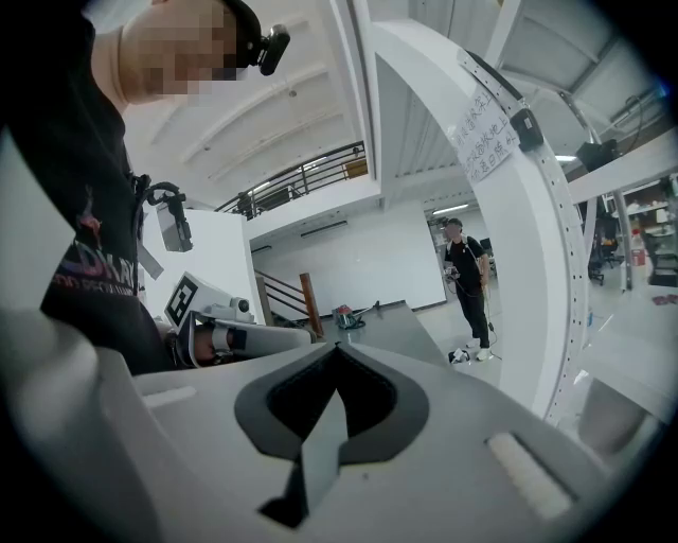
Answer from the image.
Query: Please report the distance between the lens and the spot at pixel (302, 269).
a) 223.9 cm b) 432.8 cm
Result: b) 432.8 cm
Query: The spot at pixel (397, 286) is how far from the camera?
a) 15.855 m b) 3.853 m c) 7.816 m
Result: b) 3.853 m
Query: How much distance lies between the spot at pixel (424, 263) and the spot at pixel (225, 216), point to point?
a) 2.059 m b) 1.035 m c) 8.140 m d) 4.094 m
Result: d) 4.094 m
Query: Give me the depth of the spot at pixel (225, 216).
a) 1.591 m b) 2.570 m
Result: a) 1.591 m
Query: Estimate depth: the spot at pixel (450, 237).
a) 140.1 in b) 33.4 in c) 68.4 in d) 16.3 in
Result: c) 68.4 in
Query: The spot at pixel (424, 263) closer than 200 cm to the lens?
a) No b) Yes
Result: a) No
